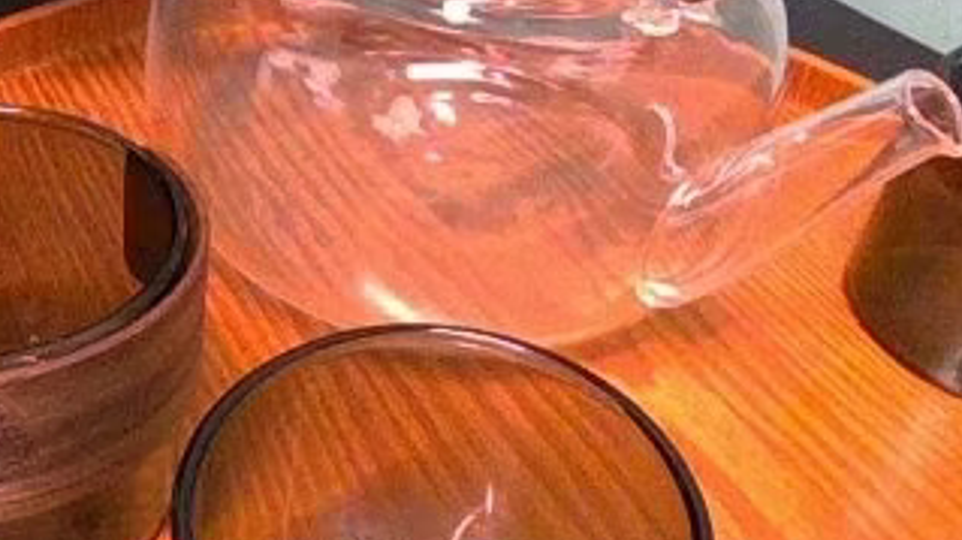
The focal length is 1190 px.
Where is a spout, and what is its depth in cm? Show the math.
Pixel: (743, 209)
Edge pixels: (647, 263), (954, 94)
Size in the image = sqrt((954 - 647)^2 + (263 - 94)^2) = 350 px
Real size ≈ 6.3 cm
Distance from the camera = focal length * real size / size in the image = 1190 * 6.3 / 350 = 21.4 cm
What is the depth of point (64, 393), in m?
0.163
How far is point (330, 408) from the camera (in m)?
0.180
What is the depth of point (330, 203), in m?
0.228
